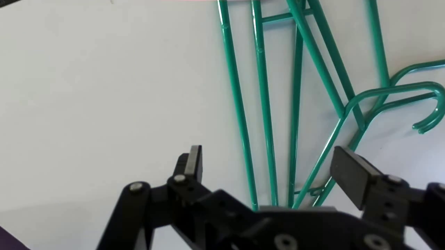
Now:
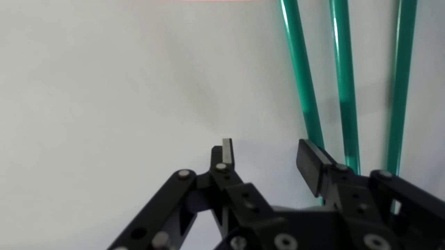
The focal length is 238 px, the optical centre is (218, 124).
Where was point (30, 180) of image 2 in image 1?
[70, 159]
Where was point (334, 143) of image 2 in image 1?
[261, 137]
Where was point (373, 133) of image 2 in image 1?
[282, 132]
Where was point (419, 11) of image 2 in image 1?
[303, 71]
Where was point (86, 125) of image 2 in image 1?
[113, 125]
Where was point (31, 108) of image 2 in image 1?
[77, 115]
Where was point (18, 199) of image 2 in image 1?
[60, 171]
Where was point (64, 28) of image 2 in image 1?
[105, 71]
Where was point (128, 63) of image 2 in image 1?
[143, 91]
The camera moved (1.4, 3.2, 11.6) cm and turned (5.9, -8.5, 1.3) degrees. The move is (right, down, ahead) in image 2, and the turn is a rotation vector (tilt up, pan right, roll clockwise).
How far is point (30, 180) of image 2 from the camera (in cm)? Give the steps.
Match in image 1: (70, 159)
Lens distortion: small
Without the rotation = (70, 159) rotated by (-5.9, 8.5, -1.3) degrees = (114, 184)
Shift in x = 114 - 30 = 84 px
Pixels from centre = 114 - 218 = -104 px
Depth = (focal length × move right - pixels from centre × move ahead) / shift = (238 × 1.4 - (-104) × 11.6) / 84 = (333.2 - (-1206.4)) / 84 = 1539.6 / 84 = 18.3 cm
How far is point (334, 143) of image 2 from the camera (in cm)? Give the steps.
Match in image 1: (261, 137)
Lens distortion: small
Without the rotation = (261, 137) rotated by (-5.9, 8.5, -1.3) degrees = (300, 161)
Shift in x = 300 - 334 = -34 px
Pixels from centre = 300 - 218 = 82 px
Depth = (focal length × move right - pixels from centre × move ahead) / shift = (238 × 1.4 - 82 × 11.6) / (-34) = (333.2 - 951.2) / (-34) = -618 / (-34) = 18.2 cm
